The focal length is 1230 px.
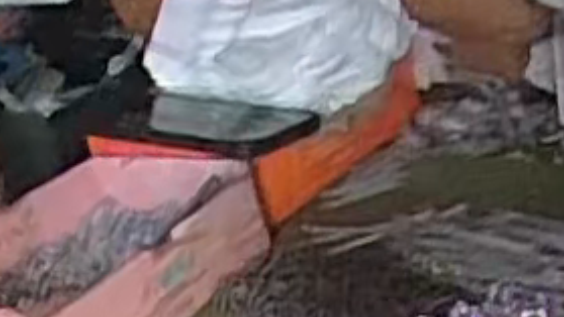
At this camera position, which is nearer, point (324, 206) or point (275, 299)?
point (275, 299)

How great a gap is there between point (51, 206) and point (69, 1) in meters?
0.207

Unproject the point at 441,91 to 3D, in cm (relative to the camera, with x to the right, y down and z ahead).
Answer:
(10.7, -4.5, 82.6)

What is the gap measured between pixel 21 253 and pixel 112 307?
0.143m

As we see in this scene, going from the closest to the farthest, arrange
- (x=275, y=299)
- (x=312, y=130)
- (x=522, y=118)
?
(x=275, y=299)
(x=312, y=130)
(x=522, y=118)

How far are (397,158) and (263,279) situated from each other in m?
0.158

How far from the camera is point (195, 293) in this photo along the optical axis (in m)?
0.660

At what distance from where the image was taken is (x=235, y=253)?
68.3 cm

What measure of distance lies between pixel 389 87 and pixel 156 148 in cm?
15.9

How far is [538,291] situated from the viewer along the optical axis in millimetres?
620

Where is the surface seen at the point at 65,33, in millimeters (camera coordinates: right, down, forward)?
(-163, -94, 917)

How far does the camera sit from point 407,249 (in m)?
0.674

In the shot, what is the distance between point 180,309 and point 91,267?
0.286 feet

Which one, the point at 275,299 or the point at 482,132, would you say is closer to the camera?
the point at 275,299

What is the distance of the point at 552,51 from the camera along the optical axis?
30.69 inches

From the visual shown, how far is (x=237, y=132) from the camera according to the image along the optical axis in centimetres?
77.4

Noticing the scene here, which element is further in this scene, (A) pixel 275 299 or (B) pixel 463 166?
(B) pixel 463 166

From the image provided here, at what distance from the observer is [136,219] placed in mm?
739

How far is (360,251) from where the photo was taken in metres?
0.684

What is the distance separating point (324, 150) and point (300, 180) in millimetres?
25

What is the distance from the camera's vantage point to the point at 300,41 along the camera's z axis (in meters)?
0.766

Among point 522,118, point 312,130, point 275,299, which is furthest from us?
point 522,118

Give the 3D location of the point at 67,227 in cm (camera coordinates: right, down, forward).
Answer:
(-13.2, 4.2, 75.2)
